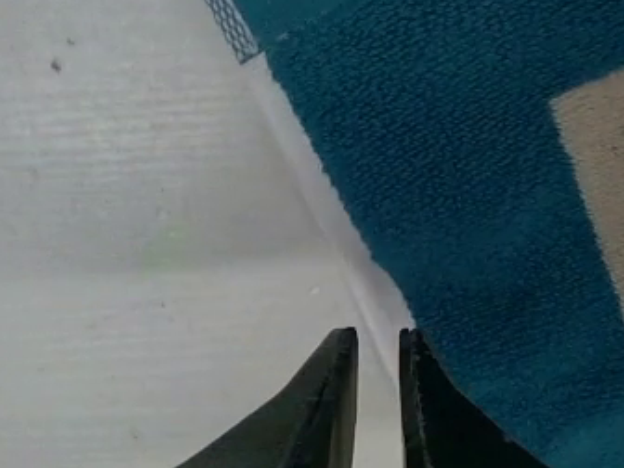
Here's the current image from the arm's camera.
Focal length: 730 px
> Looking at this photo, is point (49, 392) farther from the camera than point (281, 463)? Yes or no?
yes
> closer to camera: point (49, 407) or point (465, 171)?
Of point (49, 407) and point (465, 171), the camera is closer to point (465, 171).
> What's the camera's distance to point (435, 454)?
The camera is separated from point (435, 454) by 8.3 centimetres.
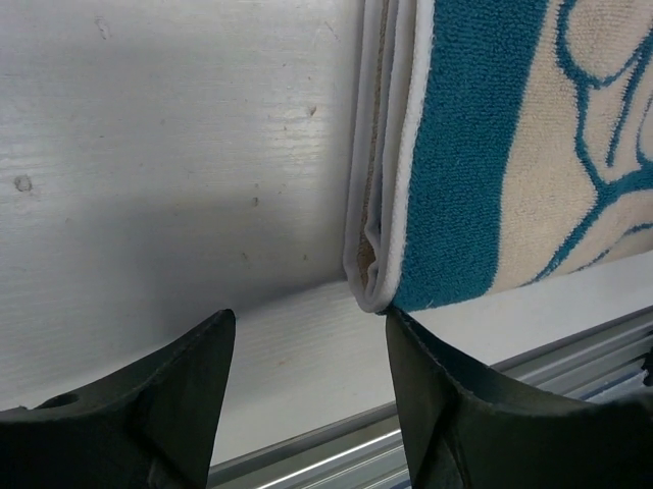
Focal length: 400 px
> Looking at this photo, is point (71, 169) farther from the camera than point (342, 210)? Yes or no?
no
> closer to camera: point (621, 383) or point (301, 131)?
Of point (621, 383) and point (301, 131), the camera is closer to point (301, 131).
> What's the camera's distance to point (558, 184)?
The camera is separated from point (558, 184) by 15.8 centimetres.
